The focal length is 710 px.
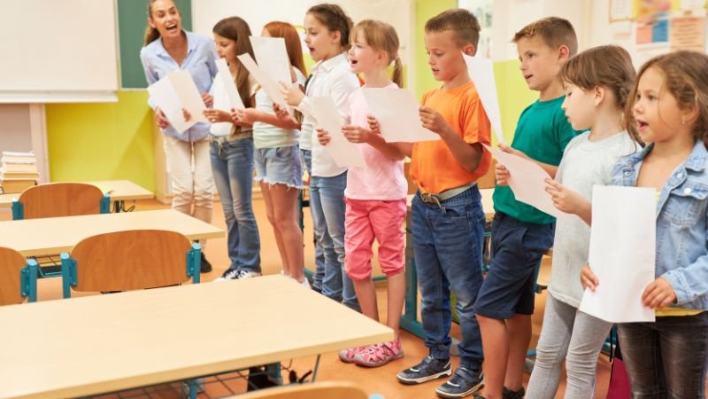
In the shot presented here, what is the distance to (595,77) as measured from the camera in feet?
5.90

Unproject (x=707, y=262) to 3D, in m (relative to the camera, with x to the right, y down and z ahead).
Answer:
(0.75, 0.13, 1.51)

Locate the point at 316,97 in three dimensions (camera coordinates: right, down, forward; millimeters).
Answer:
(-140, -380, 2652)

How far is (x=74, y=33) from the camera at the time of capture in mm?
6762

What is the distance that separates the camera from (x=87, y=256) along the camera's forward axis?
2146 mm

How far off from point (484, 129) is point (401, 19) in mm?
5844

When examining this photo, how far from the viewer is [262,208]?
704 centimetres

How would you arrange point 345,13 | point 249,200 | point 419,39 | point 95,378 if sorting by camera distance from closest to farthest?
point 95,378
point 345,13
point 249,200
point 419,39

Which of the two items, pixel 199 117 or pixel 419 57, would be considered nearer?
pixel 199 117

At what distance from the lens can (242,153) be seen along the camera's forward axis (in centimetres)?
399

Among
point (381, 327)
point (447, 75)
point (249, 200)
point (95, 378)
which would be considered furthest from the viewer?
point (249, 200)

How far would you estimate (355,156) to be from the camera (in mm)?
2721

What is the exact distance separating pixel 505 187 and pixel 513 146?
0.13m

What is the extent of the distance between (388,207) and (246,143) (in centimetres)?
139

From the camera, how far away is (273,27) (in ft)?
12.5

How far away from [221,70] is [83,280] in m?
1.57

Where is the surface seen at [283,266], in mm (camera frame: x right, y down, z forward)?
(-408, 388, 4145)

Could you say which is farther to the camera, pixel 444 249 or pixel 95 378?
pixel 444 249

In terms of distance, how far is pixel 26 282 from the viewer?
6.57ft

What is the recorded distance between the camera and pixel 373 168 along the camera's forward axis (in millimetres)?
2838

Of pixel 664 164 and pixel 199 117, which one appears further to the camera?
pixel 199 117

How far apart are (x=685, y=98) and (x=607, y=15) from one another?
3913 mm

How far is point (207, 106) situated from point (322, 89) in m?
1.11
